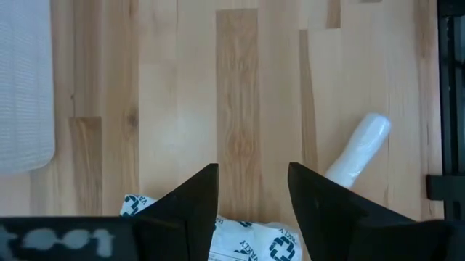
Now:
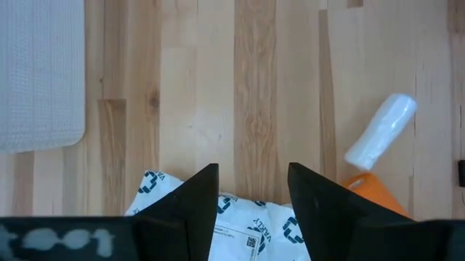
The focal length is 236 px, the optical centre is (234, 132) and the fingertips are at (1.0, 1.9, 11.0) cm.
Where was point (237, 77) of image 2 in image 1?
[219, 96]
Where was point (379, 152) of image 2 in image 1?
[358, 171]
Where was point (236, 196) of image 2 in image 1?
[222, 216]
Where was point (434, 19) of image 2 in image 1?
[403, 43]
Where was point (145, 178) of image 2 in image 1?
[126, 204]
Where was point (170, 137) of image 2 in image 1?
[150, 157]
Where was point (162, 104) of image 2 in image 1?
[140, 122]
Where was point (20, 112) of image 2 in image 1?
out of view
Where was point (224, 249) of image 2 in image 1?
out of view
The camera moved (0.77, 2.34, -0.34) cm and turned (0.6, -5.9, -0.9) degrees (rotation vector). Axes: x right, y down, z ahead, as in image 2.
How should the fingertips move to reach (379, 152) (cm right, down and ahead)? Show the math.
Same point in image 1: (358, 171)
Lens distortion: small
Corrected for the turn = (358, 171) rotated by (-0.6, 5.9, 0.9) degrees = (390, 178)
Disparity in y = 178 - 152 = 26 px
Pixels from centre = 178 - 132 = 46 px
Depth = (focal length * move down - pixels from centre * move ahead) / disparity = (236 * 2.34 - 46 * (-0.34)) / 26 = (552.24 - (-15.64)) / 26 = 567.88 / 26 = 21.8 cm
Right of the camera ~ 13.6 cm
Down from the camera ~ 1.9 cm
Offset = (right, down, depth) - fingertips = (13.6, 1.9, 21.8) - (1.0, 1.9, 11.0) = (12.6, 0.0, 10.8) cm
Would the fingertips close on that exact spot? no
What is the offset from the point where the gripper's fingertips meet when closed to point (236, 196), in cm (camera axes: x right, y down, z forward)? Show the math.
Same point in image 1: (222, 216)
Lens distortion: small
Corrected for the turn = (222, 216) rotated by (-0.6, 5.9, 0.9) degrees = (245, 219)
Disparity in y = 219 - 196 = 23 px
Pixels from centre = 219 - 132 = 87 px
Depth = (focal length * move down - pixels from centre * move ahead) / disparity = (236 * 2.34 - 87 * (-0.34)) / 23 = (552.24 - (-29.58)) / 23 = 581.82 / 23 = 25.3 cm
Right of the camera = (x - centre x) * depth / focal length = (236 - 234) * 25.3 / 236 = 0.2 cm
Down from the camera = (y - centre y) * depth / focal length = (196 - 132) * 25.3 / 236 = 6.9 cm
Offset = (right, down, depth) - fingertips = (0.2, 6.9, 25.3) - (1.0, 1.9, 11.0) = (-0.8, 5.0, 14.3) cm
Would the fingertips close on that exact spot? no
